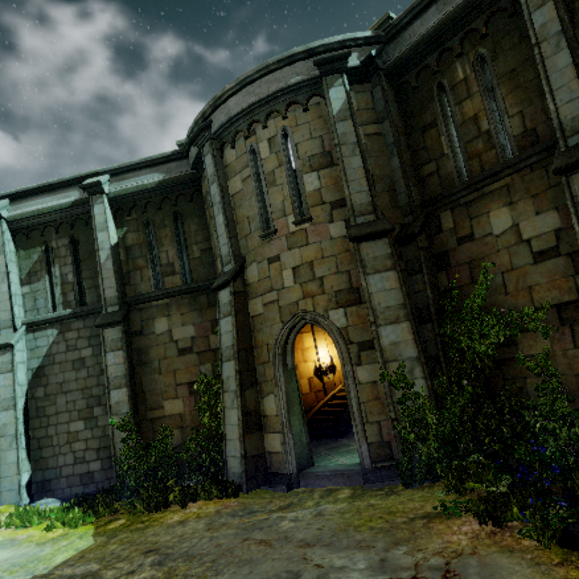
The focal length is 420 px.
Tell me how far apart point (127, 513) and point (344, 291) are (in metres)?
7.40

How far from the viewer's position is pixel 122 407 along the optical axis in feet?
40.1

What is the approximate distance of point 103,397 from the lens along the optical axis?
1287cm

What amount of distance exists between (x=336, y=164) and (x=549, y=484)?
7.93 m

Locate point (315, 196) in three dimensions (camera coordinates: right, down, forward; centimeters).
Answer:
(63, -228, 1064)

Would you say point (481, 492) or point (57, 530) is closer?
point (481, 492)

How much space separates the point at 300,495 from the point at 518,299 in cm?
616

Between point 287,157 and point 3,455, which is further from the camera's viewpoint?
point 3,455

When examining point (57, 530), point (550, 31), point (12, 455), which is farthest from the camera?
point (12, 455)

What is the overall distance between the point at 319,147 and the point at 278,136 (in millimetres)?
1151

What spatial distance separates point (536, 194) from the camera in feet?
27.5

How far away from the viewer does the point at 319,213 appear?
1056 cm

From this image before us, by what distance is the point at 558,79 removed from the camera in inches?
308

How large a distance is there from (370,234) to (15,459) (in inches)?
474

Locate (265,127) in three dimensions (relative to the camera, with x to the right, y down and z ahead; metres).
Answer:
(-0.64, -4.17, 11.30)

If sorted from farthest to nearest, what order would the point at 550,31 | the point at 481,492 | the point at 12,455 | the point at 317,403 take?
the point at 317,403, the point at 12,455, the point at 550,31, the point at 481,492

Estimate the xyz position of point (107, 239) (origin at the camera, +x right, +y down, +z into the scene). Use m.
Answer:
(-5.83, -1.55, 13.65)

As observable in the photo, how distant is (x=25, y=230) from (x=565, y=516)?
16251 millimetres

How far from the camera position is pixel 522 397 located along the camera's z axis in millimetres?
8102

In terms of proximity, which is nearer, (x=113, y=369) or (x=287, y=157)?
(x=287, y=157)

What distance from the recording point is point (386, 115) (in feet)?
35.0

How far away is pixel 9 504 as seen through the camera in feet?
39.0

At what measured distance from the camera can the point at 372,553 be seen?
213 inches
